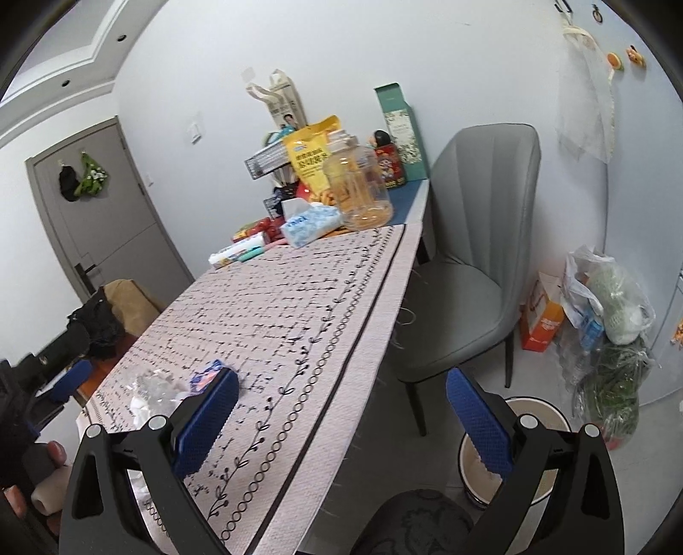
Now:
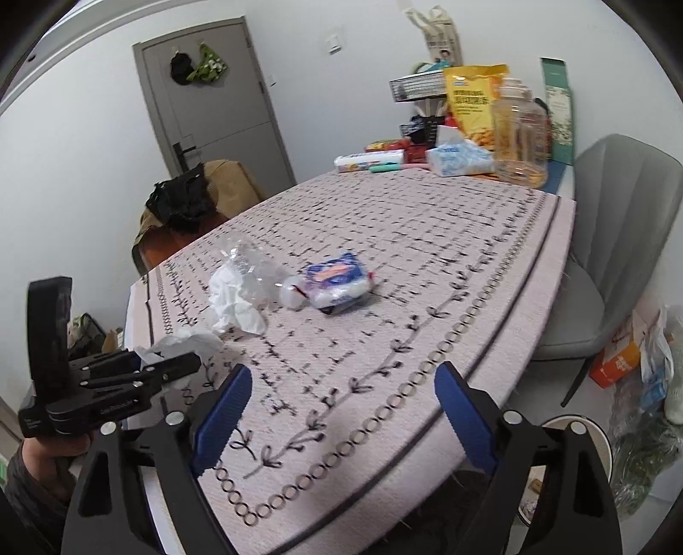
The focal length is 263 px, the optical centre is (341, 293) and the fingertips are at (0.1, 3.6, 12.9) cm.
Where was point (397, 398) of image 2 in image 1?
[265, 464]
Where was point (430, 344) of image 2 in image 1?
[282, 418]
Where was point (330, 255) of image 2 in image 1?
[209, 362]
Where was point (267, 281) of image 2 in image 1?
[166, 400]
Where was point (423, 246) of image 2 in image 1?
[275, 331]
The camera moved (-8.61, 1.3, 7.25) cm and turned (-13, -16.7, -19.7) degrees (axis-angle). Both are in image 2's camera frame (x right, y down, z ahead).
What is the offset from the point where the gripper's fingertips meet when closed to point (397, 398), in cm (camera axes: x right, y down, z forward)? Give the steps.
Same point in image 1: (265, 464)
Lens distortion: too large to triangulate
Estimated depth: about 16.9 cm
Right of the camera: about 3.8 cm
Down from the camera: about 7.3 cm
From the fingertips = (right, down, depth) - fingertips = (3.8, 7.3, 16.9) - (0.1, 3.6, 12.9) = (3.7, 3.7, 4.0) cm
Between the fingers? no
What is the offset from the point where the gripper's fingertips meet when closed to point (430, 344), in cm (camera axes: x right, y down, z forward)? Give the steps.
Same point in image 1: (282, 418)
Lens distortion: too large to triangulate
Estimated depth: about 19.7 cm
Right of the camera: about 7.1 cm
Down from the camera: about 4.1 cm
From the fingertips = (right, down, depth) - fingertips = (7.1, 4.1, 19.7) - (0.1, 3.6, 12.9) = (7.0, 0.5, 6.8) cm
Between the fingers? no
